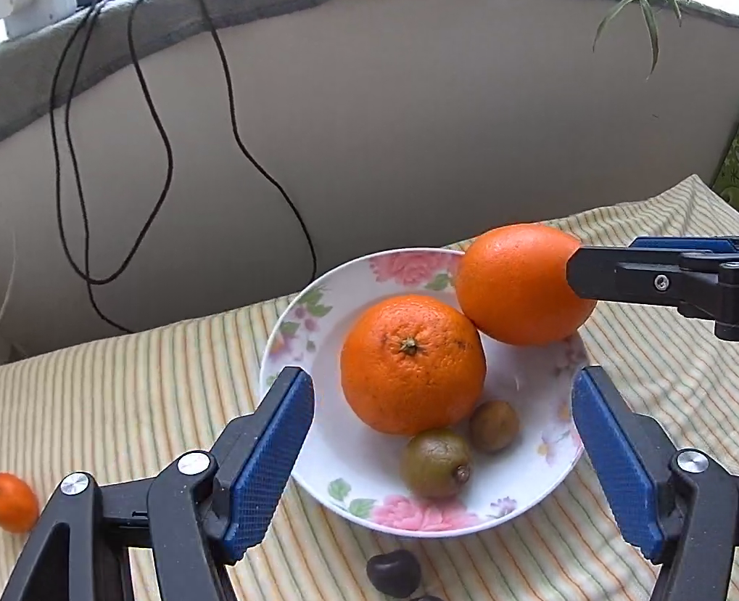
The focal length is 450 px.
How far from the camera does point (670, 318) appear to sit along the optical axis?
27.7cm

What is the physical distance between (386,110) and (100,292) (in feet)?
1.155

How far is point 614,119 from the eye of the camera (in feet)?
1.569

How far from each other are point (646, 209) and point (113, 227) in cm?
50.8

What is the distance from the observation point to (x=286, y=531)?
207mm

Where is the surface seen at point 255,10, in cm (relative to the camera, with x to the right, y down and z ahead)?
(-9.8, -21.9, 28.7)

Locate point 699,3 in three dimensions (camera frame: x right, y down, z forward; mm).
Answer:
(420, -387, 364)

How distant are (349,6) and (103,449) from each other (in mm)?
369

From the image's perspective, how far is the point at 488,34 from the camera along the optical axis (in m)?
0.356

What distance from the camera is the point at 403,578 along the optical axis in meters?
0.176

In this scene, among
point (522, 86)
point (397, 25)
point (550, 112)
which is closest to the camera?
point (397, 25)

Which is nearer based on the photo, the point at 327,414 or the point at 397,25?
the point at 327,414

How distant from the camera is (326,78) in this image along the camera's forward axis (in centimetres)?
34.8

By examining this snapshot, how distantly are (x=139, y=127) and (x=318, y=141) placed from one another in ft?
0.542

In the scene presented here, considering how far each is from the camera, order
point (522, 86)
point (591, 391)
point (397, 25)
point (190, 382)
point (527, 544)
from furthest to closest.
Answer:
1. point (522, 86)
2. point (397, 25)
3. point (190, 382)
4. point (527, 544)
5. point (591, 391)

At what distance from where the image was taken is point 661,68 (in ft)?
1.426

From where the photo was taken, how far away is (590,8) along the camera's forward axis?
354mm

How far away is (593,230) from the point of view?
335 millimetres

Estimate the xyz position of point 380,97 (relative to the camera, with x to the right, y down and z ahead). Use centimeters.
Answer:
(0.6, -18.4, 37.8)

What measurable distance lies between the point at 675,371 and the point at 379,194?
1.087ft

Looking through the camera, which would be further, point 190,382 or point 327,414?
point 190,382

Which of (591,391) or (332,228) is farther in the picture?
(332,228)

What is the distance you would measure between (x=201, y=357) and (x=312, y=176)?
21.6cm
